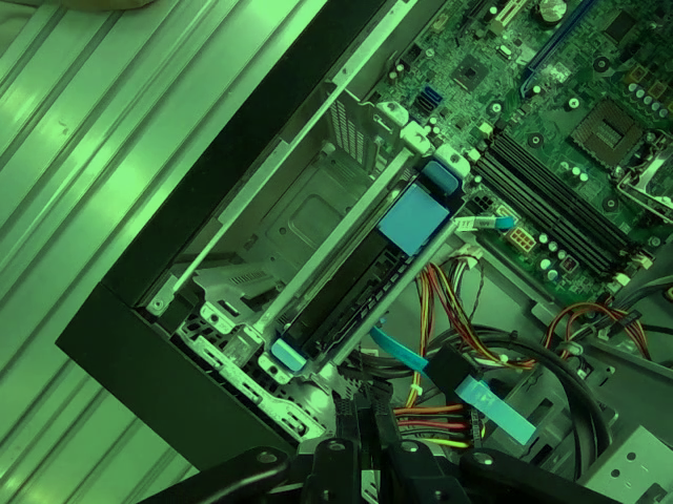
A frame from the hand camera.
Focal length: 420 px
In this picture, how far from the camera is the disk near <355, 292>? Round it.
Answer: 19 cm
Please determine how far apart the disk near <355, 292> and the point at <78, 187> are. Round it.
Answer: 29 cm
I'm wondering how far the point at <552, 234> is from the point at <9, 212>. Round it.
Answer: 45 cm
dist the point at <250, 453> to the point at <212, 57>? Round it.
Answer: 34 cm
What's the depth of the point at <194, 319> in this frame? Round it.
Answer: 19 cm
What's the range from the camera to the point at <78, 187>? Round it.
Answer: 36 cm
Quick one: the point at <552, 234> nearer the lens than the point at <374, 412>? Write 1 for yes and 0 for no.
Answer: 0
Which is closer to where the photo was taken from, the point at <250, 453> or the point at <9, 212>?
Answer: The point at <250, 453>
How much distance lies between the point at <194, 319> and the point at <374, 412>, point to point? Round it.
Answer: 10 cm
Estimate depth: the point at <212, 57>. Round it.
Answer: 35 cm
